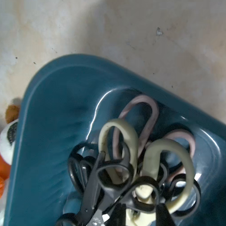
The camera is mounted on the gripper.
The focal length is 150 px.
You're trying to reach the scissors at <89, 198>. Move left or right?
Looks like left.
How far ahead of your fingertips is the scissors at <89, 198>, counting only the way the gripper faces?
Estimated 1.3 inches.
